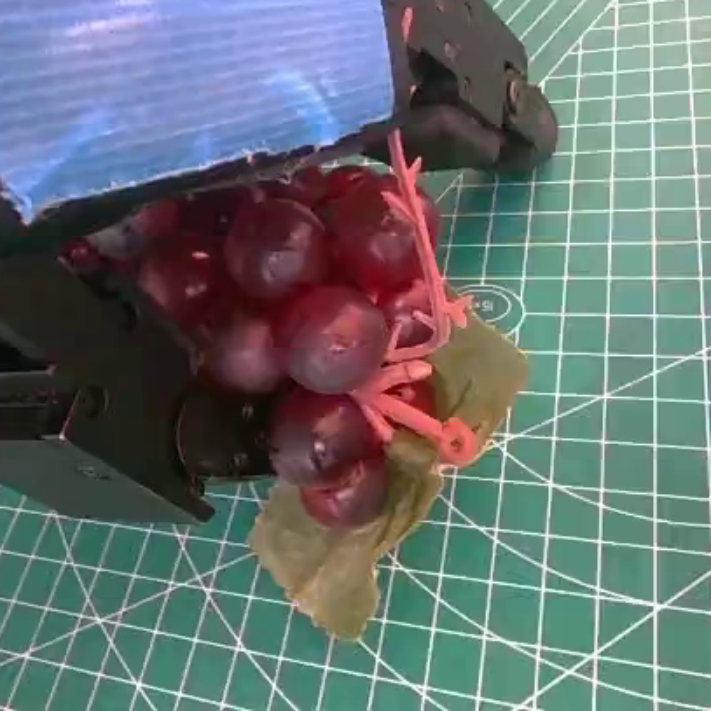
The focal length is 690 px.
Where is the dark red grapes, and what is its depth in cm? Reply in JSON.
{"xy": [306, 317], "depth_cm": 9.7}
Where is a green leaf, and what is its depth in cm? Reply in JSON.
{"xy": [334, 573], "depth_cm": 12.0}
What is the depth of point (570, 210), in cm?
16.9
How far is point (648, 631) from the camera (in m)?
0.115
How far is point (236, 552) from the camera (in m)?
0.143
